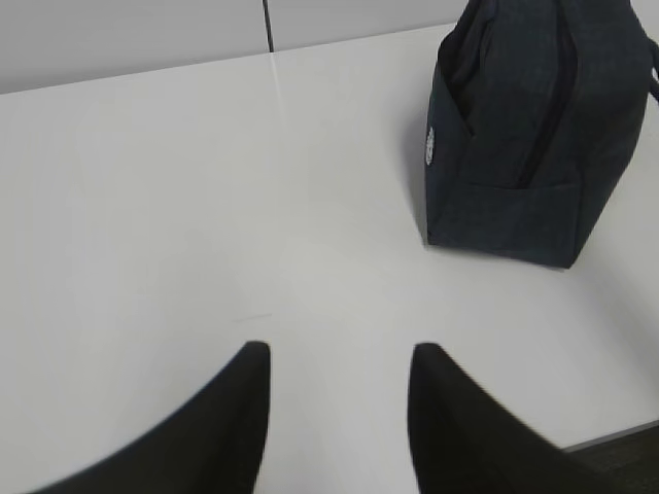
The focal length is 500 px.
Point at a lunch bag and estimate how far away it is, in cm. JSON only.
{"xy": [530, 135], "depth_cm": 36.3}
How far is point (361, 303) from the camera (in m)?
0.439
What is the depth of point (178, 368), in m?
0.405
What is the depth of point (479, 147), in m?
0.379
